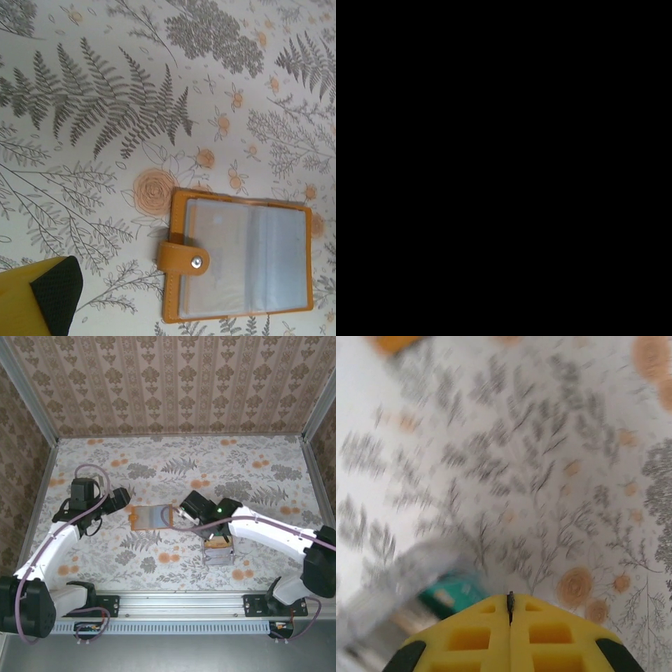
**find the forward offset of the card holder near 240,260 from the fingertips along the gripper's axis
[m]**
around 0.114 m

**Estimate the left/right move needed to align the gripper with the card holder near 240,260. [m]**
0.027 m right

